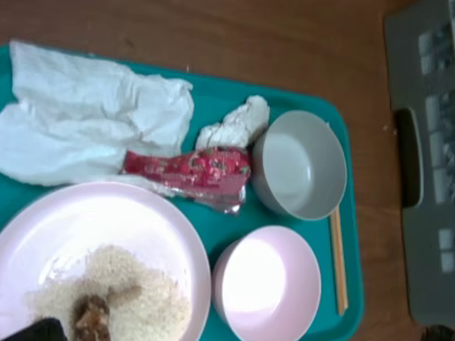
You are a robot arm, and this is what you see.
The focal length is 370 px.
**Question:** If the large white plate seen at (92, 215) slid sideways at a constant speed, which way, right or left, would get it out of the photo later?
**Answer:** right

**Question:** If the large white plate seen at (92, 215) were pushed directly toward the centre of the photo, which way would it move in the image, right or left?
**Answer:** right

